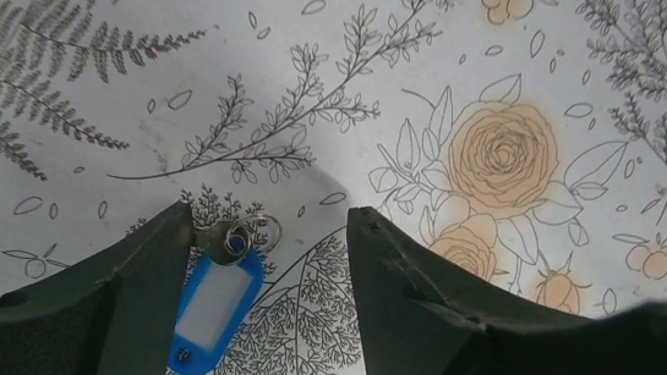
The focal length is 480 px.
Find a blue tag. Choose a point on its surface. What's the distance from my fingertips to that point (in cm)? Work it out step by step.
Where the fingertips would meet: at (266, 213), depth ≈ 14.9 cm
Blue tag: at (219, 294), depth ≈ 15.7 cm
Ahead = object depth − fingertip depth = 15.7 − 14.9 = 0.8 cm
Right of the fingertips ≈ -1.6 cm
Down from the fingertips ≈ 2.8 cm
Straight-line distance = √(ahead² + right² + down²) = √(0.8² + (-1.6)² + 2.8²) = 3.3 cm
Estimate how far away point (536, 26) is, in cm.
15.7
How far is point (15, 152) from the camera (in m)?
0.150
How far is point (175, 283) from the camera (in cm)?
12.3
